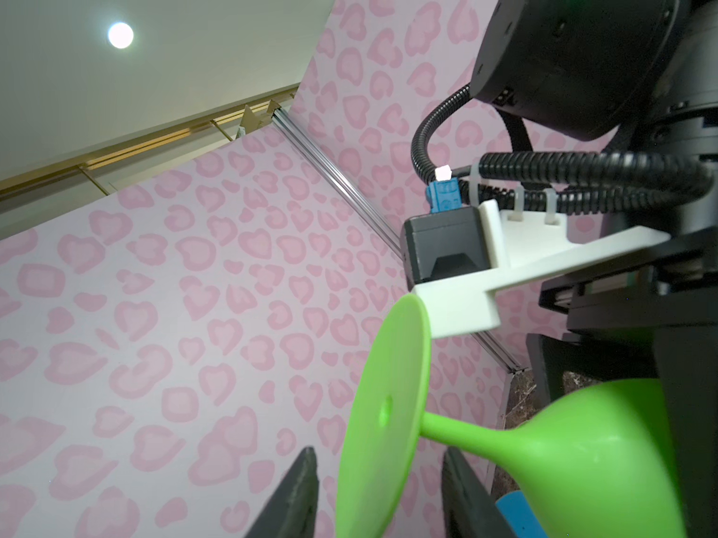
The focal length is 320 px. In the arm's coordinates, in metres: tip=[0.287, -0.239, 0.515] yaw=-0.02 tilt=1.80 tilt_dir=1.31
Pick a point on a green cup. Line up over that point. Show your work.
Green cup: at (589, 461)
Going straight down, the gripper lands at: (374, 466)
Error right in the picture ≈ 0.046 m
Error up in the picture ≈ 0.006 m
Picture right, in the arm's axes = (cos(yaw), sin(yaw)) = (cos(-0.02), sin(-0.02)) = (1.000, -0.020)
Picture up, in the arm's axes = (-sin(yaw), cos(yaw)) = (0.020, 1.000)
Move = error right * picture right + error up * picture up = 0.046 * (1.000, -0.020) + 0.006 * (0.020, 1.000) = (0.046, 0.005) m
New position = tip + move = (0.287, -0.239) + (0.046, 0.005) = (0.333, -0.234) m
Length of the move = sqrt(0.046^2 + 0.005^2) = 0.046 m
Already lined up (within 0.02 m)? 0.046 >= 0.02, so no
